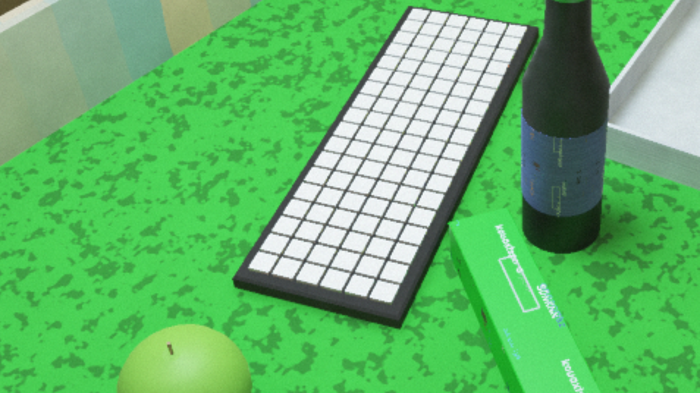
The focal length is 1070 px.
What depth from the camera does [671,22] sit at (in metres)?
0.942

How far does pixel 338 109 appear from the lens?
93.4 centimetres

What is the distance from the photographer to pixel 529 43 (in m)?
0.951

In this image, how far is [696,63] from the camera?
92.2 centimetres

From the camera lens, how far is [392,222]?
0.806m

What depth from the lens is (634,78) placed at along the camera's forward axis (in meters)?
0.902

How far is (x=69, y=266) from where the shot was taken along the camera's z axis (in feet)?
2.737

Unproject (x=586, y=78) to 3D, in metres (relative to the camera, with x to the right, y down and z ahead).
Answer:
(0.153, -0.077, 0.682)

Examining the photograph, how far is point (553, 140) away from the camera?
710 millimetres

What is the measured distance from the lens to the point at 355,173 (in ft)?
2.794
